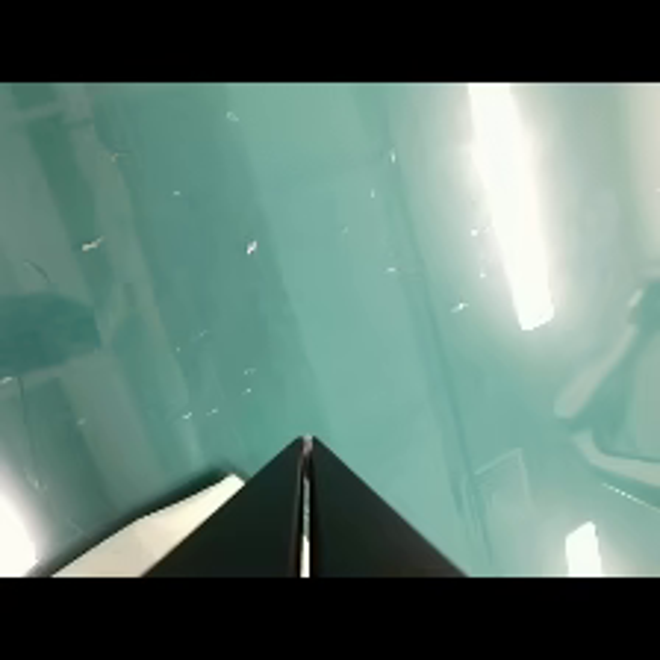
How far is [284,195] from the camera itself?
35.8 cm

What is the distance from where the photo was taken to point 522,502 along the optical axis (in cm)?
45.4

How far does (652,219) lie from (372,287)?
0.208 meters

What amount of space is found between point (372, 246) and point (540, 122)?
12.9cm

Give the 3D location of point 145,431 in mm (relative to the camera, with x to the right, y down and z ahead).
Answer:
(-80, 44, 348)

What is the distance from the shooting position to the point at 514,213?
417 millimetres

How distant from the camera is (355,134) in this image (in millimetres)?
368

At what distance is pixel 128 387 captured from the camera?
341mm

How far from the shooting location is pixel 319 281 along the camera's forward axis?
1.231ft

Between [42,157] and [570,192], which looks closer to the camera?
[42,157]

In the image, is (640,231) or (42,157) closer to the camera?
(42,157)

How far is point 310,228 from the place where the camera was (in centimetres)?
36.8

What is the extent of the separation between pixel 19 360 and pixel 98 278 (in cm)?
5.1

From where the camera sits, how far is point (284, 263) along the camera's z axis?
0.365 m

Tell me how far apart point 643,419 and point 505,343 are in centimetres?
13.6

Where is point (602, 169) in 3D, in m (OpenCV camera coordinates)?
(0.182, -0.107, 0.437)

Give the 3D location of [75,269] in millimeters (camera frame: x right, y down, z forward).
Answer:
(-106, -33, 323)

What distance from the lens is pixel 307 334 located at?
0.378 meters

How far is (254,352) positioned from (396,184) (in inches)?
4.68

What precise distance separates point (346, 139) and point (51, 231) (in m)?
0.154

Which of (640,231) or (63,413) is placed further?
(640,231)
